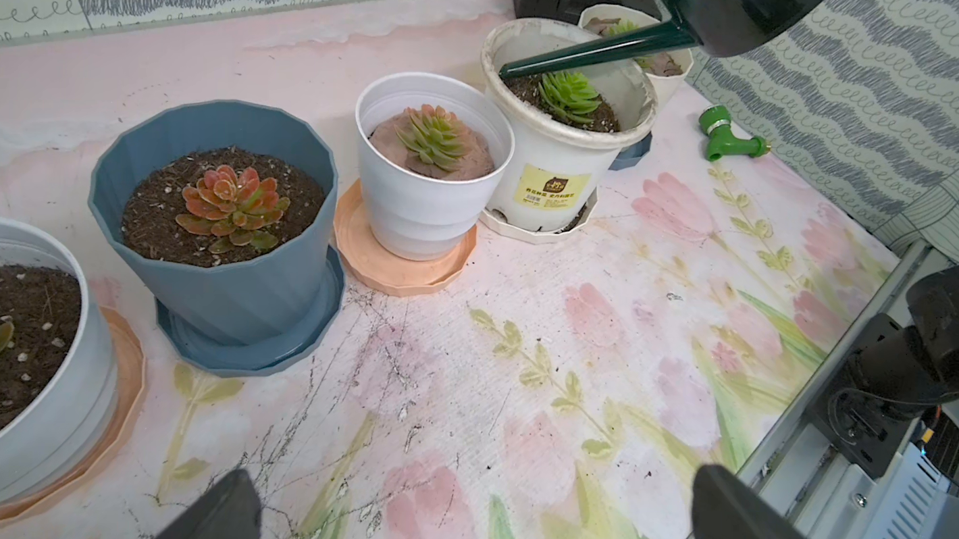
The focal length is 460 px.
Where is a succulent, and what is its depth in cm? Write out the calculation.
Position in the image: (234, 204)
Opposite edges: (221, 253), (243, 170)
Size in the image = √((243 - 221)² + (253 - 170)²) = 86 px
Real size ≈ 5.4 cm
Distance from the camera = focal length × real size / size in the image = 460 × 5.4 / 86 = 28.9 cm
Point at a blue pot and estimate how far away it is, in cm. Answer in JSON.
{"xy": [248, 300], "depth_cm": 27.9}
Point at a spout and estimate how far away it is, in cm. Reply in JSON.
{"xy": [716, 120], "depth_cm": 65.3}
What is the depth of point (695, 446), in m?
0.39
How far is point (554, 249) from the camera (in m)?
0.48
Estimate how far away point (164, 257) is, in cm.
27.9
